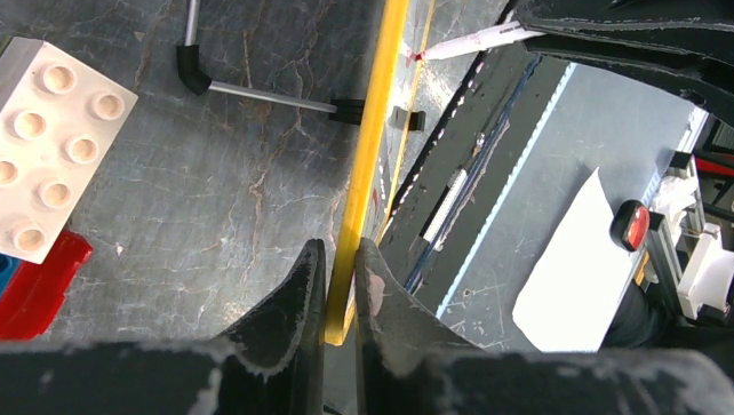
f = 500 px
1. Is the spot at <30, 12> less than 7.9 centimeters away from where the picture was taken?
Nope
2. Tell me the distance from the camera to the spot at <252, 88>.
27.1 centimeters
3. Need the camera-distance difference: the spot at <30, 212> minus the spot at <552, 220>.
-42.0 centimeters
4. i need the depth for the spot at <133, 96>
15.9 centimeters
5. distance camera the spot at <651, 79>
21.9 centimeters
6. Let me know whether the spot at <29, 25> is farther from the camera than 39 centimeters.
Nope
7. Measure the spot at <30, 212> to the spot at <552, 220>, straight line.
52.5 centimeters
